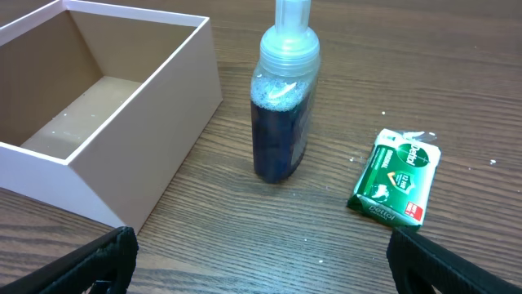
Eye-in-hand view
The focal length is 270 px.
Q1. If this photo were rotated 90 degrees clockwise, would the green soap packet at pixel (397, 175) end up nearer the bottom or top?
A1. bottom

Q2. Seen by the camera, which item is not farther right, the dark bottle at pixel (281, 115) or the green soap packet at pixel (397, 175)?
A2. the dark bottle

